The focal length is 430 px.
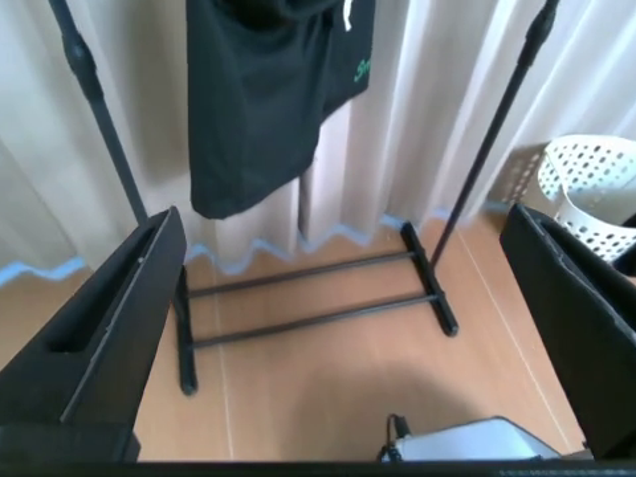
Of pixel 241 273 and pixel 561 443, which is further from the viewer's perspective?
pixel 241 273

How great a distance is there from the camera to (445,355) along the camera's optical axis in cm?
122.4

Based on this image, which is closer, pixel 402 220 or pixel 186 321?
pixel 186 321

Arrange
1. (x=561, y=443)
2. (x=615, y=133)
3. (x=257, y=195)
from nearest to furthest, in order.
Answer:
(x=257, y=195), (x=561, y=443), (x=615, y=133)

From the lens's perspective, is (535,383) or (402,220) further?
(402,220)

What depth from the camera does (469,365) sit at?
1211mm

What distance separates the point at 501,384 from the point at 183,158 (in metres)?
1.025

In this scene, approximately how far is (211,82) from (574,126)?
3.889 ft

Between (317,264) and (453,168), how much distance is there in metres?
0.523

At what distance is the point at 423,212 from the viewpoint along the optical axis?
1.392 meters

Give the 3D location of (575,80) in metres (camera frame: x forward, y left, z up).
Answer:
(1.134, -0.672, 0.414)

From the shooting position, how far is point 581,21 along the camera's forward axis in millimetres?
950

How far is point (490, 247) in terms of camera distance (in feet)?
4.818

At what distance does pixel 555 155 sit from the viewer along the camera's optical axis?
1.369 m

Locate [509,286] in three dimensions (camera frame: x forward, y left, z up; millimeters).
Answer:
(1375, -603, -151)

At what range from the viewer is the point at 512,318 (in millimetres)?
1304

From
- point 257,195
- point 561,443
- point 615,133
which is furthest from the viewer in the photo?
point 615,133

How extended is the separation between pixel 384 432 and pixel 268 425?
294 mm

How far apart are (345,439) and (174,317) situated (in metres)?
0.579

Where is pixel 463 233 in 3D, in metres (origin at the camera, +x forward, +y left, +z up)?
(1.493, -0.495, 0.018)

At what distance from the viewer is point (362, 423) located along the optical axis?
3.626 feet

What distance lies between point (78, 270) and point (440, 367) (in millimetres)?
1111

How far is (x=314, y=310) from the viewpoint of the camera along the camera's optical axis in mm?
1292
